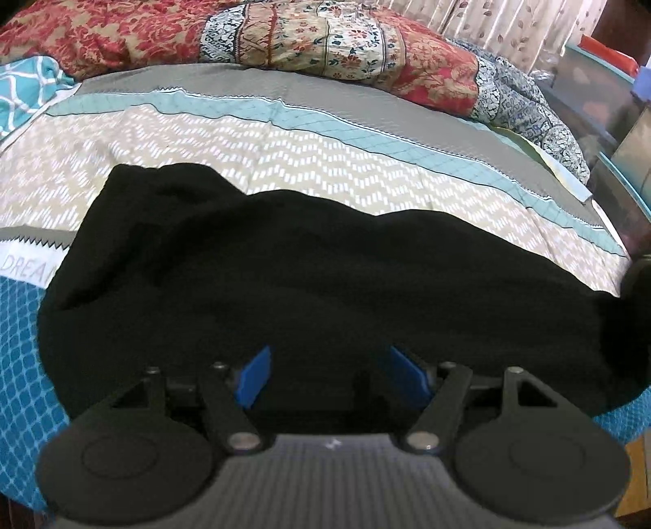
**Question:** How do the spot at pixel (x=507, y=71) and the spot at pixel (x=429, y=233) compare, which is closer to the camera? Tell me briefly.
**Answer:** The spot at pixel (x=429, y=233) is closer.

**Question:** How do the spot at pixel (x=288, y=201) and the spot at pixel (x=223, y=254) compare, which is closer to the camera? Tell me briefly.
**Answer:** The spot at pixel (x=223, y=254) is closer.

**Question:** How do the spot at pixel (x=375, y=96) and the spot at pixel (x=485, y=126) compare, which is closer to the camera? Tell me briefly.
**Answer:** The spot at pixel (x=375, y=96) is closer.

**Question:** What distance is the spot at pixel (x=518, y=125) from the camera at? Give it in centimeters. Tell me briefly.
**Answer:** Its depth is about 64.0 centimeters.

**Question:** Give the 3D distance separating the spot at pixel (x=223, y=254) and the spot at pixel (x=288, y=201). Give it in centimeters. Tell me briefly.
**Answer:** Roughly 7.7 centimeters in a straight line.

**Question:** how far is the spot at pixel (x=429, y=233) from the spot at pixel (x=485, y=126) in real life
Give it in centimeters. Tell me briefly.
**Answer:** That's roughly 59.7 centimeters.

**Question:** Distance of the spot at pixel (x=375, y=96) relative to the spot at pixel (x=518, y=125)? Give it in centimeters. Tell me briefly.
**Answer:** approx 43.6 centimeters

